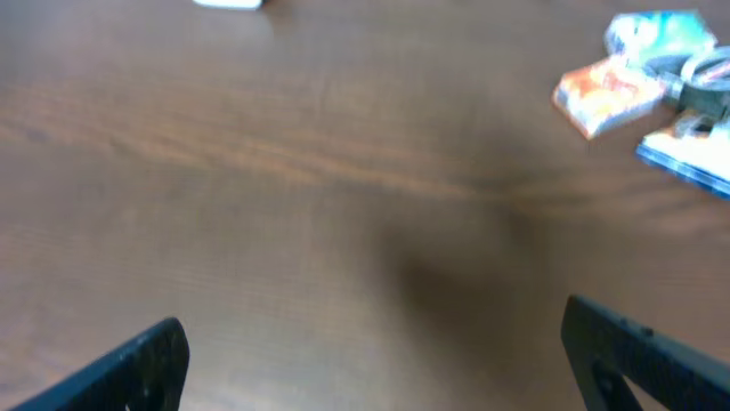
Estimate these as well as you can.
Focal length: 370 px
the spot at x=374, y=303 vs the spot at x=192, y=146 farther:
The spot at x=192, y=146
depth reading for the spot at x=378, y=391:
24.3 cm
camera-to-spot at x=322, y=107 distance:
34.4 cm
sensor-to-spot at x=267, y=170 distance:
31.7 cm
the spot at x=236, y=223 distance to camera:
29.7 cm
